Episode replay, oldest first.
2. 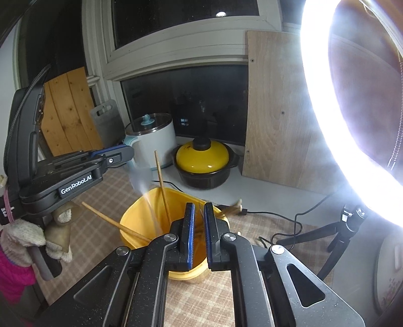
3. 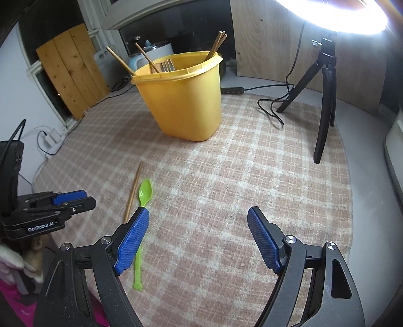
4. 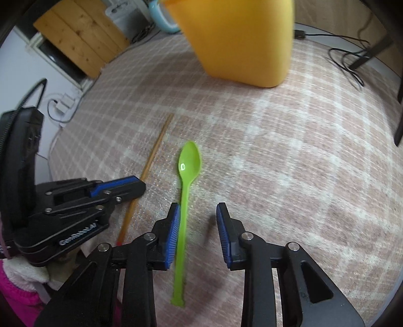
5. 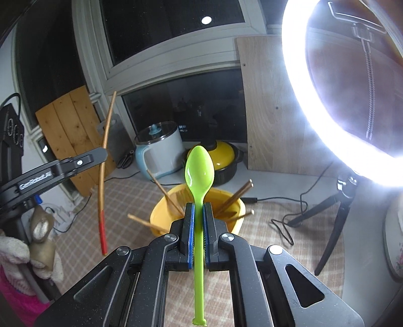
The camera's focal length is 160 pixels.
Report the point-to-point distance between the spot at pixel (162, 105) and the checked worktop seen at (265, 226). 59.6 cm
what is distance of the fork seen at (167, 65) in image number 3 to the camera 25.9 cm
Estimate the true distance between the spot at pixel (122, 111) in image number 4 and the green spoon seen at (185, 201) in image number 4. 21.1 cm
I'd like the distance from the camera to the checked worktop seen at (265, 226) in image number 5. 32.1 cm
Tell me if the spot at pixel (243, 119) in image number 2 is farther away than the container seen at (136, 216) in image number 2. Yes
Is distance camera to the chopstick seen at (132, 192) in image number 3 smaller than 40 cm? Yes
